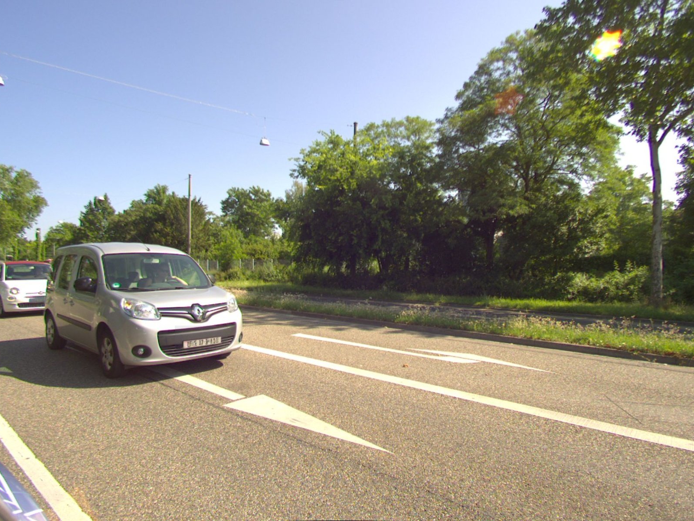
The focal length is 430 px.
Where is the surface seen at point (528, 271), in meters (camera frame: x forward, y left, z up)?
(23.84, -9.92, -0.59)

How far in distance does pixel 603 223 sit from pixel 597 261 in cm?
335

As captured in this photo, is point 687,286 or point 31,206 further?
point 31,206

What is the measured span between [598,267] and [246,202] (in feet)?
166

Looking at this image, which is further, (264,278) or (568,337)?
(264,278)

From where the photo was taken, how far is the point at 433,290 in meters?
22.3

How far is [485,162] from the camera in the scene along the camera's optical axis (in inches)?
704

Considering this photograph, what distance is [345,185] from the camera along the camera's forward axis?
2120cm

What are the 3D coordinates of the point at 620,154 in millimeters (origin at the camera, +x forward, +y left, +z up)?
(21337, -13333, 5037)

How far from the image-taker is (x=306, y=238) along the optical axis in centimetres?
2462

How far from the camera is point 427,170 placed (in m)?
22.6

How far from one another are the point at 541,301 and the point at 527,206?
4641 mm

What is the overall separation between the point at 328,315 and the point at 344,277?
15649mm

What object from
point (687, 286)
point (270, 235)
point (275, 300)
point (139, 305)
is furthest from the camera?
point (270, 235)

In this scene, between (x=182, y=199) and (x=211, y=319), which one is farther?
(x=182, y=199)

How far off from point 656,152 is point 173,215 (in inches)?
1820

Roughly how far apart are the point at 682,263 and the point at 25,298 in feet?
88.5

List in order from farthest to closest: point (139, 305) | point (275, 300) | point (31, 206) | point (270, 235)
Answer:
point (31, 206) > point (270, 235) > point (275, 300) > point (139, 305)

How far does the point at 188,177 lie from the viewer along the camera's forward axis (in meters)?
48.1

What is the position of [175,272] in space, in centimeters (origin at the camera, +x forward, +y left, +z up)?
(777, 310, -20)

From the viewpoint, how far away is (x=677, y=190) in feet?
88.2

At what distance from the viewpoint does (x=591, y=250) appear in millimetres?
18402

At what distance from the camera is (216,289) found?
6.42m
